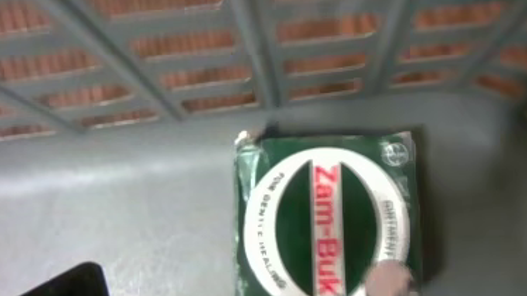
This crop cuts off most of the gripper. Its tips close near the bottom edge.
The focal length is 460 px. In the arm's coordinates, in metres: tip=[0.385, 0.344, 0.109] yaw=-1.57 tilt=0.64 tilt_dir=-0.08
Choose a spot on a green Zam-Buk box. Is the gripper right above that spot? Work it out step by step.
Green Zam-Buk box: at (327, 226)
Going straight down, the gripper lands at: (310, 262)
Gap right in the picture ≈ 0.005 m
Gap up in the picture ≈ 0.012 m
Picture right, in the arm's axes = (cos(yaw), sin(yaw)) = (cos(-1.57), sin(-1.57)) = (0.001, -1.000)
Picture up, in the arm's axes = (-sin(yaw), cos(yaw)) = (1.000, 0.001)
Move = gap right × picture right + gap up × picture up = 0.005 × (0.001, -1.000) + 0.012 × (1.000, 0.001) = (0.012, -0.005) m
New position = tip + move = (0.385, 0.344) + (0.012, -0.005) = (0.397, 0.339) m
Length of the move = √(0.012² + (-0.005)²) = 0.013 m
Lined up (within 0.02 m)? 0.013 < 0.02, so yes
